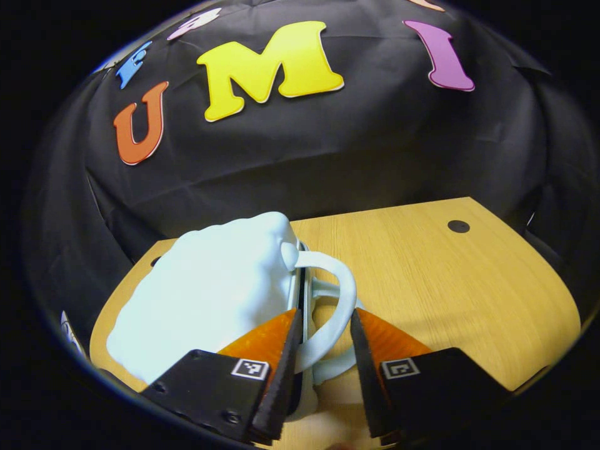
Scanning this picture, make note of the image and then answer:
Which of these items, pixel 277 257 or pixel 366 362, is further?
pixel 277 257

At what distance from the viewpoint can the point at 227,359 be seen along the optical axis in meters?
0.070

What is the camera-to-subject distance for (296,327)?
121 millimetres

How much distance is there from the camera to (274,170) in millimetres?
437

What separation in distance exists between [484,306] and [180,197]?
73.0 centimetres

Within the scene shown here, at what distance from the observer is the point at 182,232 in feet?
1.895

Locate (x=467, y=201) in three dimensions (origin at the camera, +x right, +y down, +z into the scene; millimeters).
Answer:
(434, -74, 379)

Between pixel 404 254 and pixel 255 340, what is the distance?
0.302m

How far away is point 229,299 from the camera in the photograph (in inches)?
5.38

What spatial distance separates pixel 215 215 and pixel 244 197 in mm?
118

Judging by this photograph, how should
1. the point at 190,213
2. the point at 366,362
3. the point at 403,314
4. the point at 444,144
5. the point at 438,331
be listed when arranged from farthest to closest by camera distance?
the point at 190,213 → the point at 444,144 → the point at 403,314 → the point at 438,331 → the point at 366,362

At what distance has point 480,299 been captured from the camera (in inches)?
6.91

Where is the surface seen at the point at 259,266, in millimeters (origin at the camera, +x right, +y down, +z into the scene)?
(-34, 39, 161)

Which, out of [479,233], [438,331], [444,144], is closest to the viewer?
[438,331]

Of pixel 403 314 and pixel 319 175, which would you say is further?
pixel 319 175

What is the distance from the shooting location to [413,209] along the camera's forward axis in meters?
0.428

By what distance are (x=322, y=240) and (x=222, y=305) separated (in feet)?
0.996

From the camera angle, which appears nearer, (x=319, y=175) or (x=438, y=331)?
(x=438, y=331)

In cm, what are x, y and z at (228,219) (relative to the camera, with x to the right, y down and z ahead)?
(-20.1, -1.9, 53.1)

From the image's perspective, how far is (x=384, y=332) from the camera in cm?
9.8

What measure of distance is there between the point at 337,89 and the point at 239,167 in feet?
0.980

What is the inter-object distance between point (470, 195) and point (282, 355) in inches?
23.32

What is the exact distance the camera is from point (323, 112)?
35.1cm
